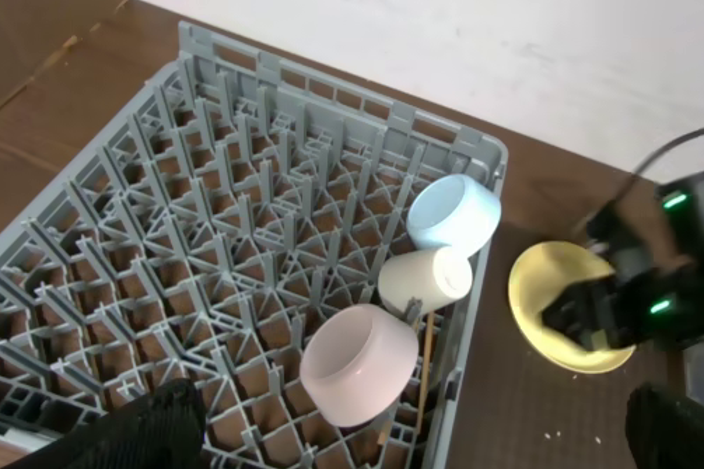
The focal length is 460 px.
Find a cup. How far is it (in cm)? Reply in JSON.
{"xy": [358, 359], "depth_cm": 39.6}
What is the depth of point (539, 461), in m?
0.500
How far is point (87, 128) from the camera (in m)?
0.608
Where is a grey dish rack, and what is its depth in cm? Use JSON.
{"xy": [209, 231], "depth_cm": 54.8}
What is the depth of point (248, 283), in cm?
52.3
